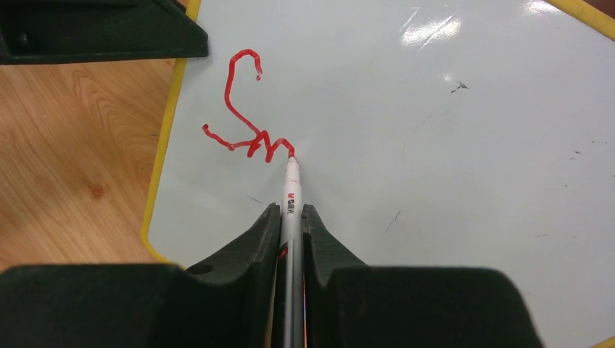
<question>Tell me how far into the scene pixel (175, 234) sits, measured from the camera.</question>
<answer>9.4 inches</answer>
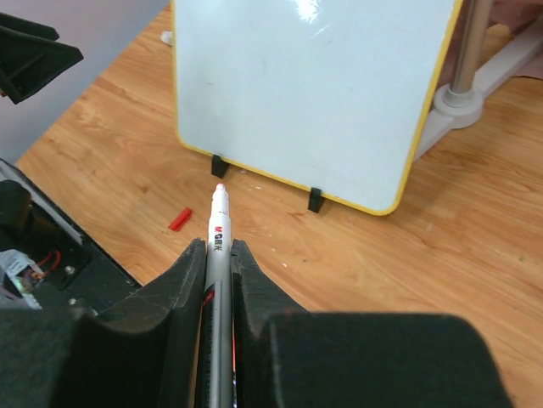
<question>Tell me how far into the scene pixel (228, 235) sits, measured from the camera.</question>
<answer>5.8 inches</answer>
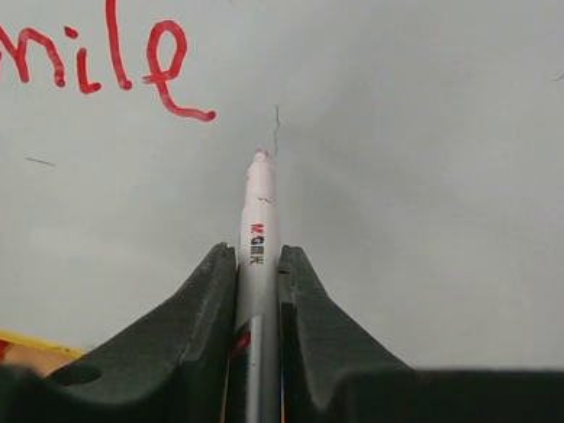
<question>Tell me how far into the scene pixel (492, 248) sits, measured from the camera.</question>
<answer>8.4 inches</answer>
